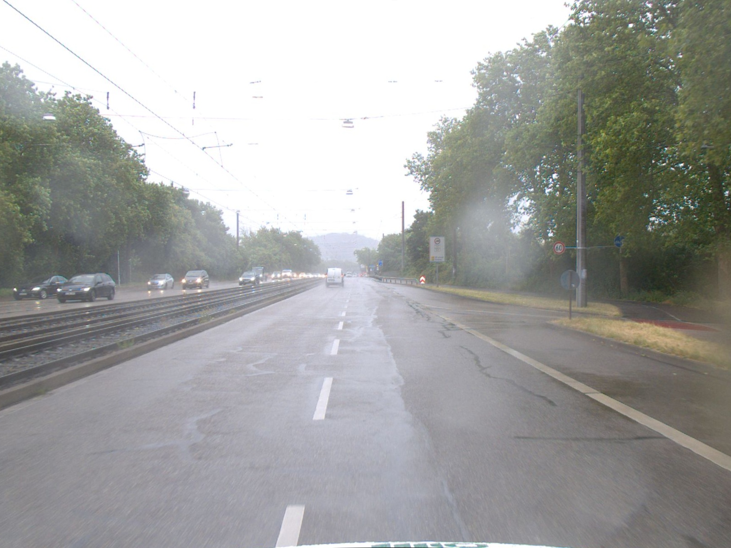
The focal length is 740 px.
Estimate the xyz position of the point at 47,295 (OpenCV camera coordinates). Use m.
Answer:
(-19.90, 1.26, 47.00)

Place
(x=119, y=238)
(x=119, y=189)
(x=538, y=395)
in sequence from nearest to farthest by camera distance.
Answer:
(x=538, y=395) < (x=119, y=189) < (x=119, y=238)

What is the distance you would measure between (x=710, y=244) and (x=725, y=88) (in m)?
15.9

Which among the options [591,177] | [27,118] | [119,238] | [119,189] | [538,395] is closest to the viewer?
[538,395]

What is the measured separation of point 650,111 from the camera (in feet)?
109

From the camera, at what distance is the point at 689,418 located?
7.70 metres

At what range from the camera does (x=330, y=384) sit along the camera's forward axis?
32.2 ft

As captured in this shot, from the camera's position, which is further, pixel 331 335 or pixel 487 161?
pixel 487 161

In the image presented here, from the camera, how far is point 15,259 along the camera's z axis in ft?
184

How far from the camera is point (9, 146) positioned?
1999 inches

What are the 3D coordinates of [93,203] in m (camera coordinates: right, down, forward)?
(-24.45, -6.03, 67.29)

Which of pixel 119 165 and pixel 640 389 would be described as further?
pixel 119 165

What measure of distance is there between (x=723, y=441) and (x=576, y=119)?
33.2 m

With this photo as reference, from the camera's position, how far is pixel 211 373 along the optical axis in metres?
10.9

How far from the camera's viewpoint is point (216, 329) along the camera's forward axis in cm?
1883

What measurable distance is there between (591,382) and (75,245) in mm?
66825

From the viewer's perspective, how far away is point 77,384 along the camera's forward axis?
9764 millimetres

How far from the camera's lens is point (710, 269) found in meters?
38.4

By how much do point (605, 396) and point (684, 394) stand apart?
1028 millimetres

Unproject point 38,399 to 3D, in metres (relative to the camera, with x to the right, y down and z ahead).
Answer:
(-3.86, 1.41, 8.87)

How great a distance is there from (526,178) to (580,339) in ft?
121

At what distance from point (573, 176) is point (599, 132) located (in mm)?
11046
